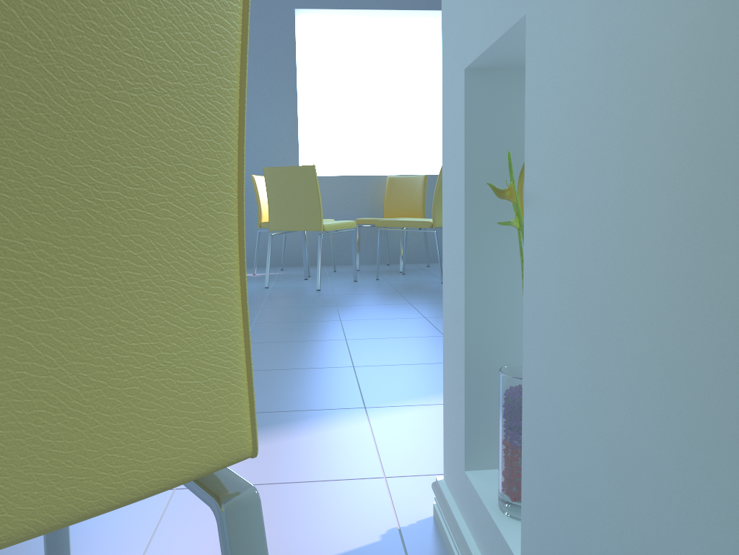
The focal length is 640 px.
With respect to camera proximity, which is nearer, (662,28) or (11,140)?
(11,140)

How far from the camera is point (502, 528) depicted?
0.66 meters

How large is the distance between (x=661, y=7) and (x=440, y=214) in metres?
3.55

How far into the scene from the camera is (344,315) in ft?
9.05

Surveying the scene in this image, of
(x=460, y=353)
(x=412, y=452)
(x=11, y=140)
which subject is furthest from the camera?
(x=412, y=452)

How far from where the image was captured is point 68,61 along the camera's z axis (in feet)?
0.79

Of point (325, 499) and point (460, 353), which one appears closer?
point (460, 353)

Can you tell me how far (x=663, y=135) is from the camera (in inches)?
13.3

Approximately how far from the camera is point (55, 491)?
0.25m

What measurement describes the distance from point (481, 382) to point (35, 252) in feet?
2.07

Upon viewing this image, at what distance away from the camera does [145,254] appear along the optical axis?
28 cm

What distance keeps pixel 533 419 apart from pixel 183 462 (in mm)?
339

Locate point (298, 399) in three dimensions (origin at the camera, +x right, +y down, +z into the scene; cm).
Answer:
(-17, 30, 155)

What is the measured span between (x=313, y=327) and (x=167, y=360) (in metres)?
2.22

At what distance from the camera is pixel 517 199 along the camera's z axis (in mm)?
614

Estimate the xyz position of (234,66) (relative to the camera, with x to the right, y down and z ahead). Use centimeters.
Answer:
(-6, -10, 30)

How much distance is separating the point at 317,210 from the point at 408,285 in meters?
0.69

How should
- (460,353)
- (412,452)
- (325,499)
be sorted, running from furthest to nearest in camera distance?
1. (412,452)
2. (325,499)
3. (460,353)

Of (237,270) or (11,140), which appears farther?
(237,270)

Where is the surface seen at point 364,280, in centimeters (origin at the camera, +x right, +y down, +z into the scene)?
(-3, 2, 409)

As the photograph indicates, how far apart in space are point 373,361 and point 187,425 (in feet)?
5.37

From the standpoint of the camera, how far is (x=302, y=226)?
3.63 m

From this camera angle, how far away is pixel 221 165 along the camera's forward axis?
1.01ft
